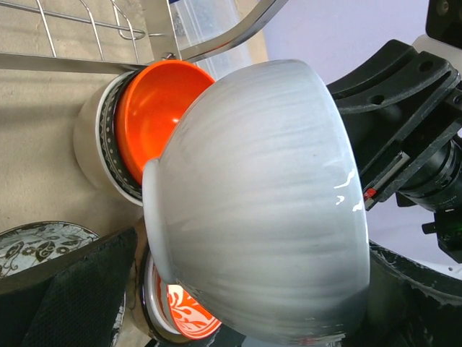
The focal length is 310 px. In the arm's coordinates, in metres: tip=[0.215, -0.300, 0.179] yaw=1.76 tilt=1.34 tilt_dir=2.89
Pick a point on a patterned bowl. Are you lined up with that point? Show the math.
Patterned bowl: pixel (35, 242)
Where the gripper would land if lowered straight down: (79, 234)
Error right in the picture ≈ -0.012 m
Error up in the picture ≈ -0.005 m
Picture right, in the arm's axes = (cos(yaw), sin(yaw)) = (cos(1.76), sin(1.76)) = (-0.188, 0.982)
Picture up, in the arm's axes = (-sin(yaw), cos(yaw)) = (-0.982, -0.188)
Move = error right × picture right + error up × picture up = -0.012 × (-0.188, 0.982) + (-0.005) × (-0.982, -0.188) = (0.007, -0.011) m
Target = tip + move = (0.215, -0.300) + (0.007, -0.011) = (0.222, -0.311) m
Length of the move = √(0.007² + (-0.011)²) = 0.013 m
Lined up (within 0.02 m)? 0.013 < 0.02, so yes
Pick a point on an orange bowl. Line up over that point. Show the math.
Orange bowl: pixel (167, 86)
Where the gripper would land if lowered straight down: (79, 234)
Error right in the picture ≈ 0.039 m
Error up in the picture ≈ 0.120 m
Picture right, in the arm's axes = (cos(yaw), sin(yaw)) = (cos(1.76), sin(1.76)) = (-0.188, 0.982)
Picture up, in the arm's axes = (-sin(yaw), cos(yaw)) = (-0.982, -0.188)
Move = error right × picture right + error up × picture up = 0.039 × (-0.188, 0.982) + 0.120 × (-0.982, -0.188) = (-0.125, 0.016) m
Target = tip + move = (0.215, -0.300) + (-0.125, 0.016) = (0.090, -0.284) m
Length of the move = √((-0.125)² + 0.016²) = 0.126 m
Lined up to begin with (within 0.02 m)? 0.126 ≥ 0.02, so no
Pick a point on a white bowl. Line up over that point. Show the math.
White bowl: pixel (255, 204)
Where the gripper would land if lowered straight down: (79, 234)
Error right in the picture ≈ -0.052 m (measured parallel to the ground, though from here the point appears right of the landing spot)
Error up in the picture ≈ 0.002 m
Picture right, in the arm's axes = (cos(yaw), sin(yaw)) = (cos(1.76), sin(1.76)) = (-0.188, 0.982)
Picture up, in the arm's axes = (-sin(yaw), cos(yaw)) = (-0.982, -0.188)
Move = error right × picture right + error up × picture up = -0.052 × (-0.188, 0.982) + 0.002 × (-0.982, -0.188) = (0.008, -0.051) m
Target = tip + move = (0.215, -0.300) + (0.008, -0.051) = (0.223, -0.351) m
Length of the move = √(0.008² + (-0.051)²) = 0.052 m
Lined up to begin with (within 0.02 m)? 0.052 ≥ 0.02, so no
